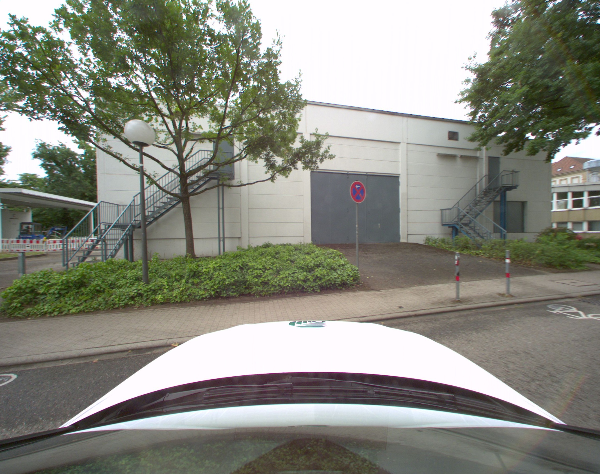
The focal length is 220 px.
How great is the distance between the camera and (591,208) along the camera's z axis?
77.0 feet

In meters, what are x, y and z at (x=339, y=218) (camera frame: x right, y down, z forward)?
(2.12, -1.02, 13.29)

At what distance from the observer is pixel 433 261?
8645 mm

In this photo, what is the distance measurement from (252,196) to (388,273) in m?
8.06

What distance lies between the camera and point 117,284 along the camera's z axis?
514 cm

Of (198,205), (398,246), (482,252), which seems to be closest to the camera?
(482,252)

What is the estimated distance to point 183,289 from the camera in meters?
5.01

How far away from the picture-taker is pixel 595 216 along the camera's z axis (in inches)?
915

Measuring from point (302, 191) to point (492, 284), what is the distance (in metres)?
9.23

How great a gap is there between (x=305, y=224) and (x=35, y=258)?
18.1m

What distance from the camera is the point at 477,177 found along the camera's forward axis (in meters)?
15.5

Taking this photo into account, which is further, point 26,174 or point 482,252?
point 26,174

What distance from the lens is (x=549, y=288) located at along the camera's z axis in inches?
215

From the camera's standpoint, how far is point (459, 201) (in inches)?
598

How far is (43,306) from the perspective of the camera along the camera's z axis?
439 centimetres

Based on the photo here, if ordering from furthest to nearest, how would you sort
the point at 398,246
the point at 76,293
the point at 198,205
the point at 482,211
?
the point at 482,211, the point at 398,246, the point at 198,205, the point at 76,293

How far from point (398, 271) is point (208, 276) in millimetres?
5667

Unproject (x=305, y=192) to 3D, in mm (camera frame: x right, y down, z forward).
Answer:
(65, -2387, 12615)

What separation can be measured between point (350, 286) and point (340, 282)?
30cm

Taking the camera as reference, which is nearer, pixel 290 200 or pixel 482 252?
pixel 482 252

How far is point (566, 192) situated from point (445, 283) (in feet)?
115

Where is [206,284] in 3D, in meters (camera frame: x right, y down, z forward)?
(-2.25, 1.11, 5.18)

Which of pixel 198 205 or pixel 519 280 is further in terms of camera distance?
pixel 198 205
